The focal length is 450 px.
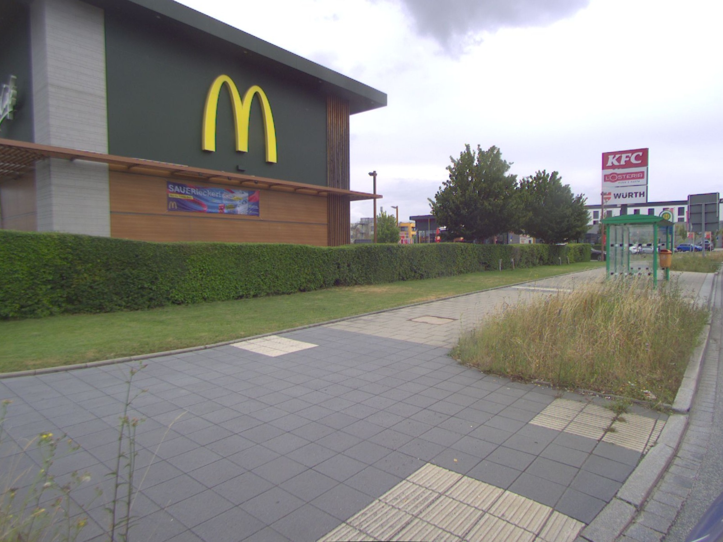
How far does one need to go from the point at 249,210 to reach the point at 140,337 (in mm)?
12523

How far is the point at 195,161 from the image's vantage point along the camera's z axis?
17177 millimetres

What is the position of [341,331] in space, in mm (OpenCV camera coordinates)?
(-338, 1015, 7808)

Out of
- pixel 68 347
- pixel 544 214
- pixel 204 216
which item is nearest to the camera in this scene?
pixel 68 347

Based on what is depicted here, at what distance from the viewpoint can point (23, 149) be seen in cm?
1286

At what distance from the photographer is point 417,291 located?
13369 millimetres

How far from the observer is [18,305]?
8.72 meters

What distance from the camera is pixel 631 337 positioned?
6.03 meters

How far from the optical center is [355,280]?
1510cm

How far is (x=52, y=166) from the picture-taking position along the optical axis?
13.8 meters

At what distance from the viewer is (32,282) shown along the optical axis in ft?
28.9

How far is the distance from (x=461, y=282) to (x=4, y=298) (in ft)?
41.5

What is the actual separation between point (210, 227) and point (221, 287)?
7.03 m

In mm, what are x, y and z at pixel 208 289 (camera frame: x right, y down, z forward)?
(-3730, 435, 11198)

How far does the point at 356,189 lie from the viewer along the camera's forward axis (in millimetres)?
22377

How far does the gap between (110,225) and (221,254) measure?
6.10 m

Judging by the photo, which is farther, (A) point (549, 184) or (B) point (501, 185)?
(A) point (549, 184)

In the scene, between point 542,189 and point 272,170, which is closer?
point 272,170

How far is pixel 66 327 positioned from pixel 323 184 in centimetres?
1545

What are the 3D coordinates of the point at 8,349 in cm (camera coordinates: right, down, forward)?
(-473, 101, 624)

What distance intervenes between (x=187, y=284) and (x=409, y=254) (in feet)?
28.8

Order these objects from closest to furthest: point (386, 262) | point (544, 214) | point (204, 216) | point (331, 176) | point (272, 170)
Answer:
point (386, 262) → point (204, 216) → point (272, 170) → point (331, 176) → point (544, 214)

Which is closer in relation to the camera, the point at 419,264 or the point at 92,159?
the point at 92,159
